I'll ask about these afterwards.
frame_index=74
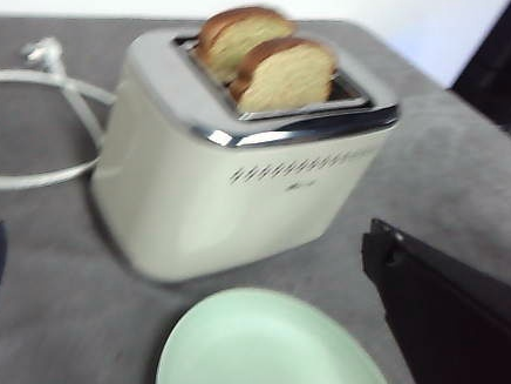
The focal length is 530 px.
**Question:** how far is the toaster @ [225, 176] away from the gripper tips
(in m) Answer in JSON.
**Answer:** {"estimate_m": 0.270}

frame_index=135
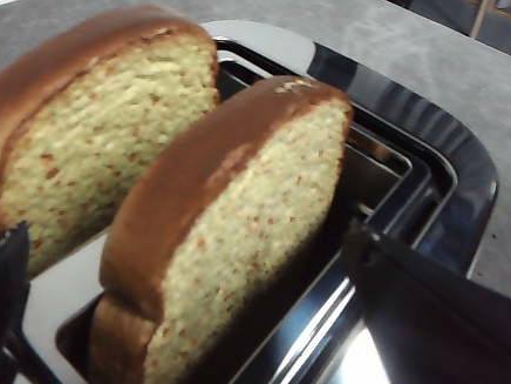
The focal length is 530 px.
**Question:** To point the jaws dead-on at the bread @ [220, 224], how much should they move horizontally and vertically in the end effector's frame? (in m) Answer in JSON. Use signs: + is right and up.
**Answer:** {"right_m": 0.008, "up_m": 0.006}

